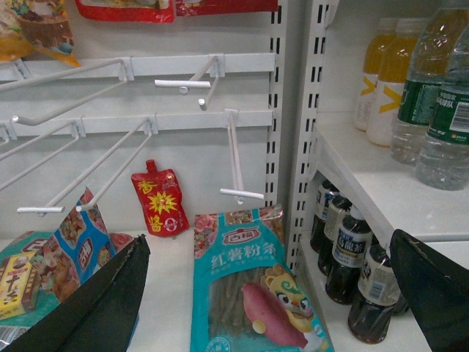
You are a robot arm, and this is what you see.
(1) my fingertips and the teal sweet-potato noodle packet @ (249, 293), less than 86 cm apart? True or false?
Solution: True
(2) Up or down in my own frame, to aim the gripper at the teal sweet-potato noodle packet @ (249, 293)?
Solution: Down
